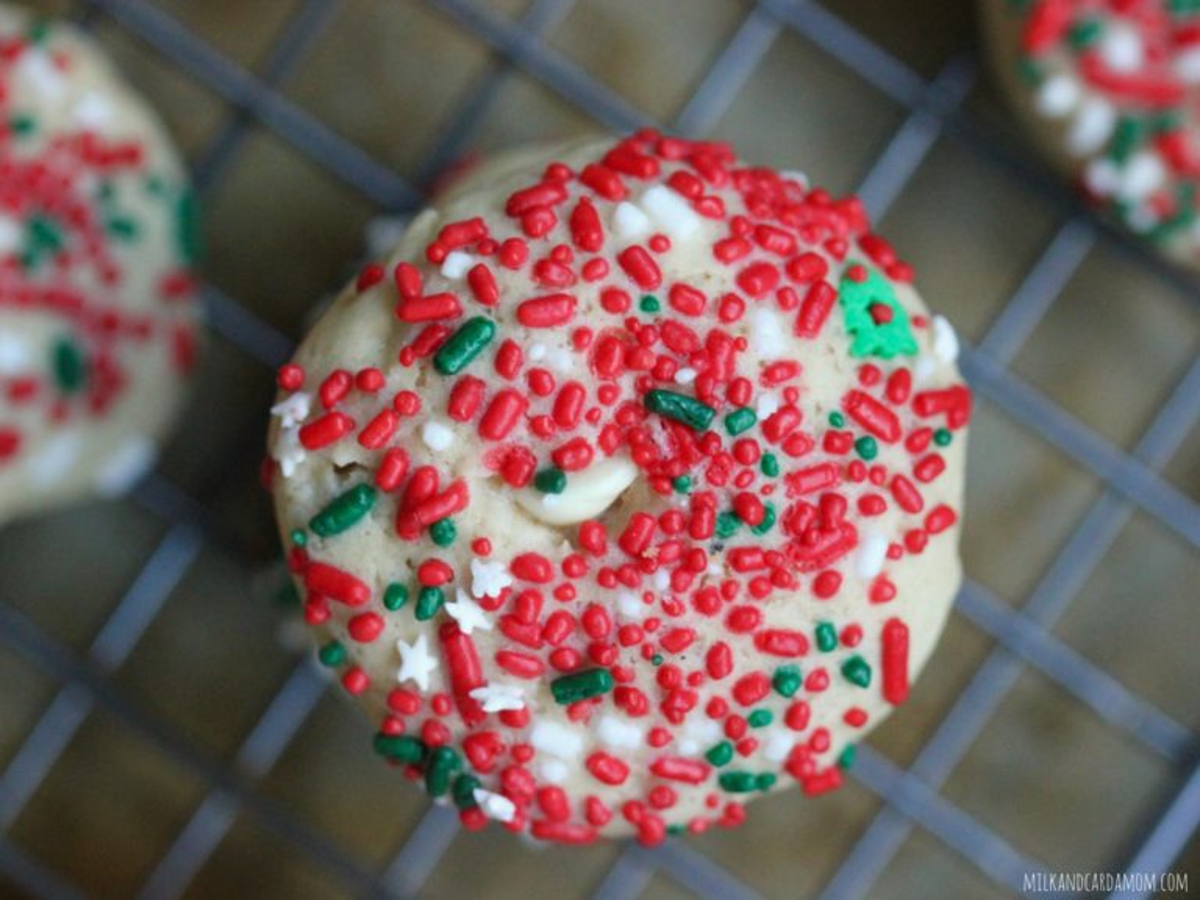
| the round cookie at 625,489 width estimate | 51 millimetres |
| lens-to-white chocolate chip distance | 140 millimetres |
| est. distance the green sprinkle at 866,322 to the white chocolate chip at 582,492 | 25 millimetres |
